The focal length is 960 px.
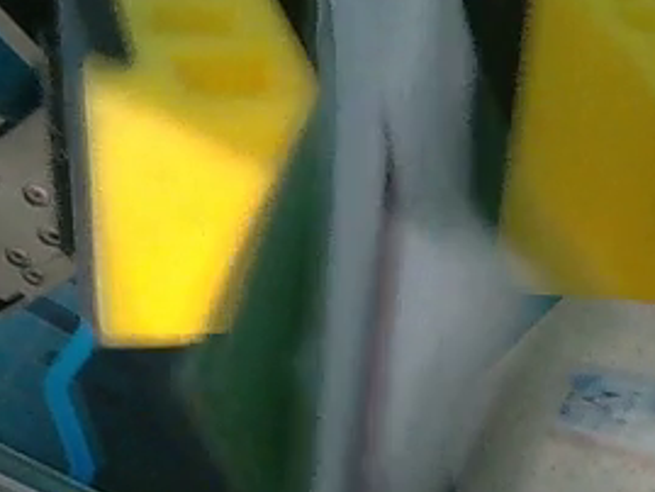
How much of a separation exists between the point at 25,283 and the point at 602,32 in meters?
0.199

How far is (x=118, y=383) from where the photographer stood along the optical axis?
2.519 feet

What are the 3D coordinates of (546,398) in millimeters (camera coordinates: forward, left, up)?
(611, -142, -99)

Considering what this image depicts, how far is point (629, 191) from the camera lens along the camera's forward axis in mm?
122

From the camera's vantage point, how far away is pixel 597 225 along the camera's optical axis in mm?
129

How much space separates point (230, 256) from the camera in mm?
100

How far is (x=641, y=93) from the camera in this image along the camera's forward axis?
0.121m

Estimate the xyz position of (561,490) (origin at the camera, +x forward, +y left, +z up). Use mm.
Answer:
(550, -137, -144)

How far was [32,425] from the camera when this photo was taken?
2.587ft

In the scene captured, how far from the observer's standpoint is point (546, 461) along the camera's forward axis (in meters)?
0.577

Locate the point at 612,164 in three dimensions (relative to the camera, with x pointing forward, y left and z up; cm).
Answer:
(12.5, -3.7, 1.1)

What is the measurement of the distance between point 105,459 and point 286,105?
0.753 metres

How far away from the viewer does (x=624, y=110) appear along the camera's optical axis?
0.124m

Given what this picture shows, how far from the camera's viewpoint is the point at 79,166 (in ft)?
0.348
